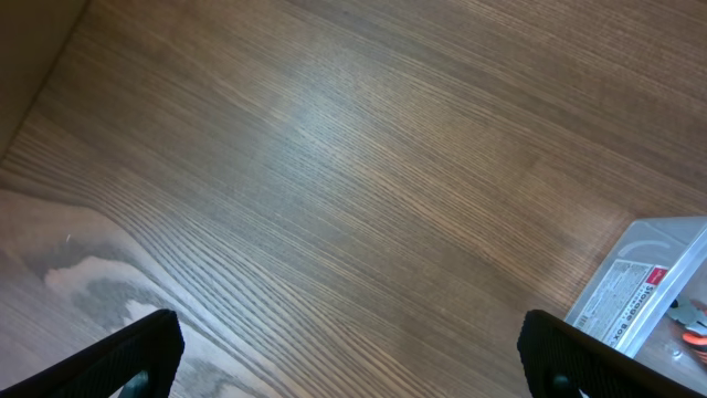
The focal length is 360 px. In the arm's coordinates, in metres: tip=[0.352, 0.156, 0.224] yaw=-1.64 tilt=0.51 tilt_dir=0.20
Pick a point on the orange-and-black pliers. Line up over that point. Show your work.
Orange-and-black pliers: at (686, 314)
Where the gripper would land: (389, 245)
Error right in the picture ≈ 0.246 m
Error up in the picture ≈ -0.050 m
Picture right, in the arm's axes = (cos(yaw), sin(yaw)) = (cos(-1.64), sin(-1.64)) = (-0.069, -0.998)
Picture up, in the arm's axes = (-sin(yaw), cos(yaw)) = (0.998, -0.069)
Move = error right × picture right + error up × picture up = 0.246 × (-0.069, -0.998) + (-0.050) × (0.998, -0.069) = (-0.067, -0.242) m
Target = tip + move = (0.352, 0.156) + (-0.067, -0.242) = (0.285, -0.086) m
Distance to move = √((-0.067)² + (-0.242)²) = 0.251 m
Lined up already (within 0.02 m)? 0.251 ≥ 0.02, so no
